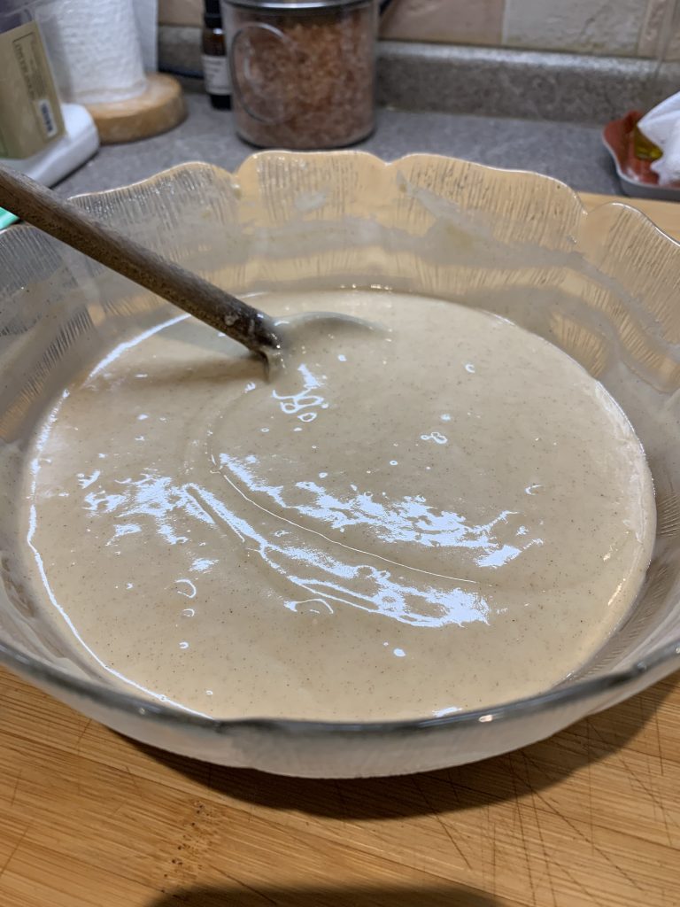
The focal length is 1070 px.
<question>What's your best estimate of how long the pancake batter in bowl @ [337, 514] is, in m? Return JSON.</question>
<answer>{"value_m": 0.210}</answer>
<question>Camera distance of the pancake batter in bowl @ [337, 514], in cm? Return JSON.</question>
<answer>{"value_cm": 35.9}</answer>
